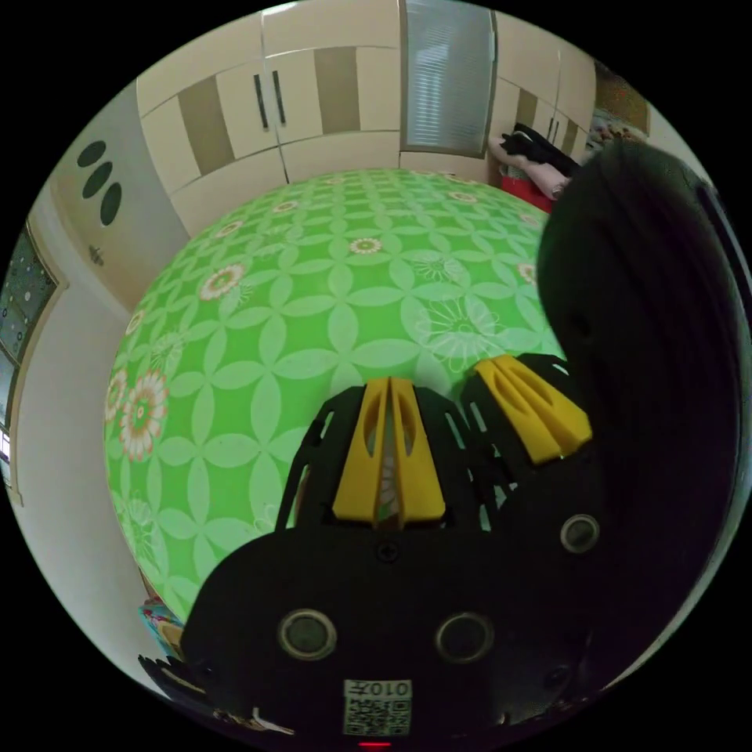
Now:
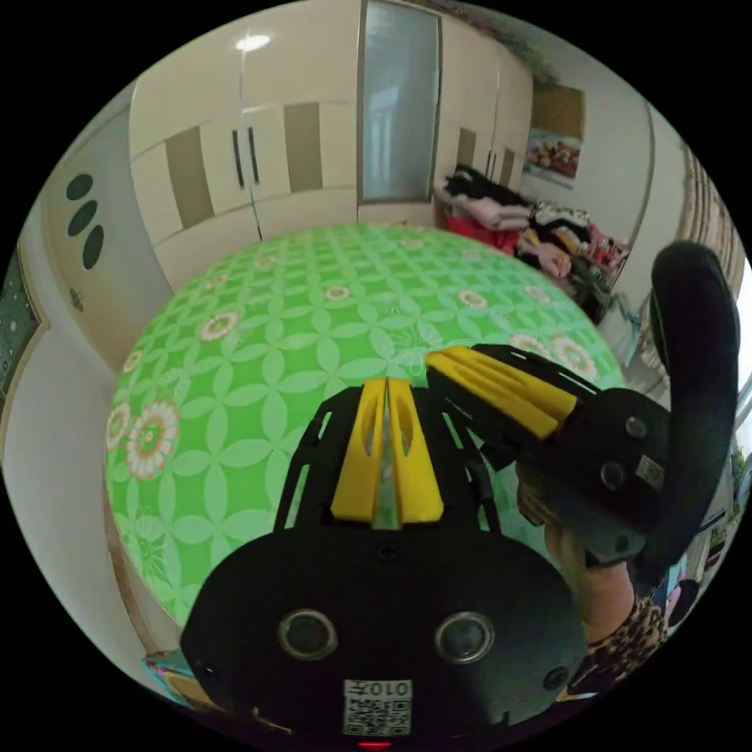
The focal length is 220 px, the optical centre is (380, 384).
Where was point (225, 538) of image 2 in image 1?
[207, 540]
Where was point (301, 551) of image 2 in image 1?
on the gripper
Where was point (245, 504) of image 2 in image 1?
[228, 510]
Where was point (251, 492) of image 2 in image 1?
[235, 499]
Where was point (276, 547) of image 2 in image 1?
on the gripper
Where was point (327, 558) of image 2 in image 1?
on the gripper
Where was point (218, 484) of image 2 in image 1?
[201, 482]
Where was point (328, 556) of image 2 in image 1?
on the gripper
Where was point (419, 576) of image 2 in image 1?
on the gripper
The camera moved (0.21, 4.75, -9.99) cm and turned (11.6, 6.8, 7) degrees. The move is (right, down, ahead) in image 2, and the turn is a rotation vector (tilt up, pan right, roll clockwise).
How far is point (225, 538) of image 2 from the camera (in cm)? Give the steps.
Match in image 1: (207, 540)
Lens distortion: too large to triangulate
Estimated depth ~ 21.1 cm
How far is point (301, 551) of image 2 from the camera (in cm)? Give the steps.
Match in image 1: it moves with the camera, so can't triangulate
Estimated depth ~ 4.5 cm
